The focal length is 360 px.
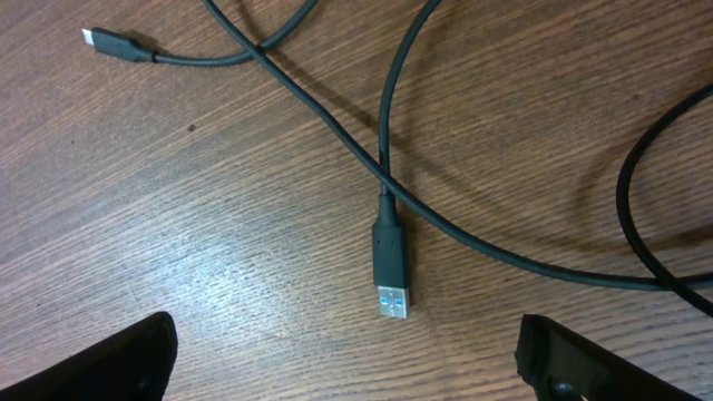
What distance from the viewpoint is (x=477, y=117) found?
0.145 meters

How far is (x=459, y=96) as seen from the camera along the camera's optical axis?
0.147 meters

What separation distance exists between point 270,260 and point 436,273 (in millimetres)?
75

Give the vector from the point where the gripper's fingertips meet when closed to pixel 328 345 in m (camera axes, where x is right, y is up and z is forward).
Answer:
(-0.011, -0.029, 0.063)

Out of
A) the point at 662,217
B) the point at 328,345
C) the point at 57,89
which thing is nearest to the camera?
the point at 662,217

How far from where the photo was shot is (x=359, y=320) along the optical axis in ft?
0.507

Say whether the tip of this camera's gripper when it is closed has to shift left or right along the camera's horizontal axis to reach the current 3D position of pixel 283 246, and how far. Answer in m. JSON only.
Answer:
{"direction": "left", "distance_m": 0.032}

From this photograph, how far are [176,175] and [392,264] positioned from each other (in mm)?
119

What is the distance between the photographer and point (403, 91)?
0.153m

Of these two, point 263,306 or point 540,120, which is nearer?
point 540,120

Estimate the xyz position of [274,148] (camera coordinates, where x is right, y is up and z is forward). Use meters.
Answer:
(-0.036, 0.024, 0.168)

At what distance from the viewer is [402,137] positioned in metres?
0.153

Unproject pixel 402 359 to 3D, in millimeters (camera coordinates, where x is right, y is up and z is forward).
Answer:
(21, -66, 149)

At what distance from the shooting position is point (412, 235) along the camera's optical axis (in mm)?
150

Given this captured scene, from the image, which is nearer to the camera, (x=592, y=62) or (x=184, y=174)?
(x=592, y=62)

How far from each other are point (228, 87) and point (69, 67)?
4.25 inches

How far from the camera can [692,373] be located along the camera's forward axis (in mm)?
123

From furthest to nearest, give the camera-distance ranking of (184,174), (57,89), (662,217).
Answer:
(57,89)
(184,174)
(662,217)

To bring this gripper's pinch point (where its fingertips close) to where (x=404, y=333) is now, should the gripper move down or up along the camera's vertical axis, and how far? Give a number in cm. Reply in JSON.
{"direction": "down", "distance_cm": 2.1}

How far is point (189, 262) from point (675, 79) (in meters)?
0.215

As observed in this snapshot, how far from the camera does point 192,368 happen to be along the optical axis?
17.6cm

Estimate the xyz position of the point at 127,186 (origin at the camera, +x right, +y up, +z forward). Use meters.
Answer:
(-0.120, 0.007, 0.191)

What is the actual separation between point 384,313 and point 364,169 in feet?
0.197

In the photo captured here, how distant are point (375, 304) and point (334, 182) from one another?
0.055 m

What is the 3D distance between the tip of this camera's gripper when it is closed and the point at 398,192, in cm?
5.9

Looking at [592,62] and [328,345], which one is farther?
[328,345]

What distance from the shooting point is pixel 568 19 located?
0.449ft
